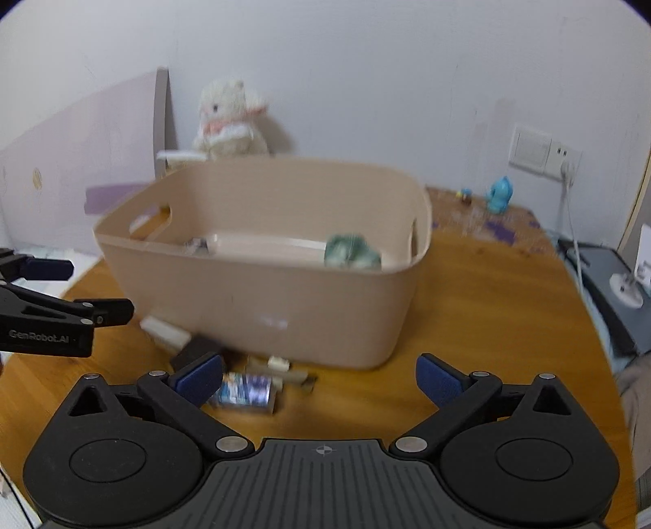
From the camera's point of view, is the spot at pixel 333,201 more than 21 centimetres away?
Yes

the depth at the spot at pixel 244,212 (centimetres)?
38.7 centimetres

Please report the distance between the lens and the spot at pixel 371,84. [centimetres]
49.2 centimetres

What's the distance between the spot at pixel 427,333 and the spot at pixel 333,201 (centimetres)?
18.5 centimetres

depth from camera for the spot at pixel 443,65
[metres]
0.429 metres

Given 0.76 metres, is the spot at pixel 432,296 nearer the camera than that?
Yes

